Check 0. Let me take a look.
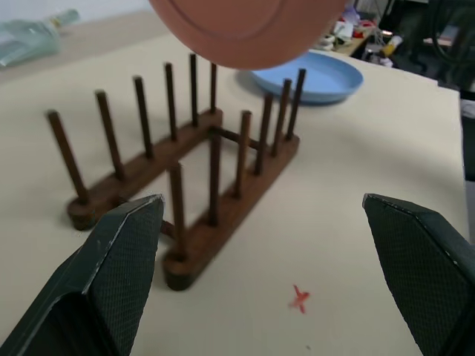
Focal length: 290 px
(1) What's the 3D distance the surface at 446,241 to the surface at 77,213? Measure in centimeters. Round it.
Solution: 23 cm
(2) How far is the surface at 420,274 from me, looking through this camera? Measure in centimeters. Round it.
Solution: 7 cm
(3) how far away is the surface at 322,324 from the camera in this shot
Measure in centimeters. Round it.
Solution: 19 cm
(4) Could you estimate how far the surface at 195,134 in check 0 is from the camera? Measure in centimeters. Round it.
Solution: 33 cm
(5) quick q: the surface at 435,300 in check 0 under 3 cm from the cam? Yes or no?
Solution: no
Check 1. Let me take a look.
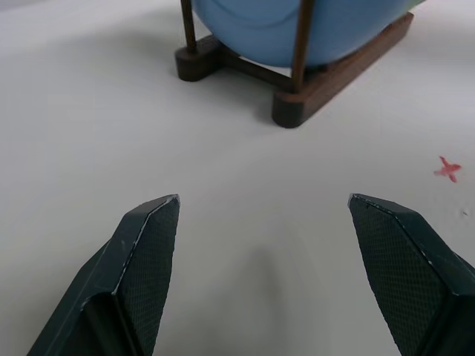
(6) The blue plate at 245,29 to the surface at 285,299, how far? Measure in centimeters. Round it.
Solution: 15 cm
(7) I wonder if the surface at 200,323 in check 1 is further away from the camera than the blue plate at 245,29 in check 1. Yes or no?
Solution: no
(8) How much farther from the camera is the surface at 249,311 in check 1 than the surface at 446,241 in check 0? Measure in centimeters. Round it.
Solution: 4 cm
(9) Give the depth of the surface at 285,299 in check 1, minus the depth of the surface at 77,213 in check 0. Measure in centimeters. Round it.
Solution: -11 cm
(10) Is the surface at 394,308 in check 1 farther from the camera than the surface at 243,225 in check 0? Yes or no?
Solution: no
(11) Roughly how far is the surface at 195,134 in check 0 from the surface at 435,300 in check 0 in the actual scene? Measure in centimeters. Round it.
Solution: 29 cm
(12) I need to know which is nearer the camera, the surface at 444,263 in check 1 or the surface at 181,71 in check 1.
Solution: the surface at 444,263 in check 1
